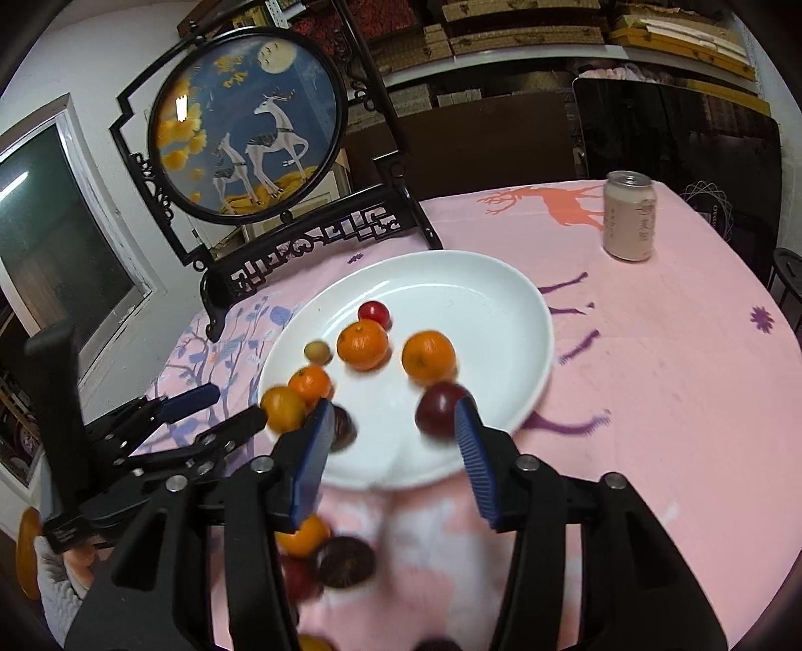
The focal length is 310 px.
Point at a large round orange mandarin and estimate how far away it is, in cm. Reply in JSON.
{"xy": [363, 344], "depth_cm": 25.5}
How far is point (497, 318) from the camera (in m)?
0.263
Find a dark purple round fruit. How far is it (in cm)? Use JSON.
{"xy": [438, 401], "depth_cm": 18.3}
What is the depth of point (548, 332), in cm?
20.3
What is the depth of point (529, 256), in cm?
32.7
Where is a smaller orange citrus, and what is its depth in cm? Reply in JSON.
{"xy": [310, 380], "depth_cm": 24.4}
